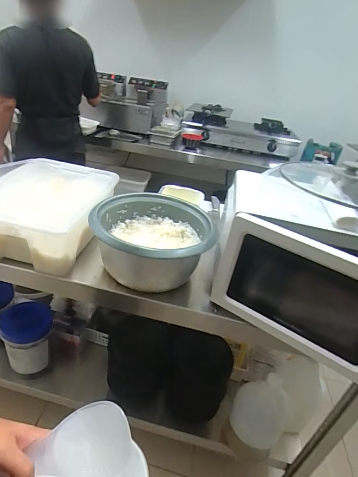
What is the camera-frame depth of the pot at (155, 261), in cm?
79.0
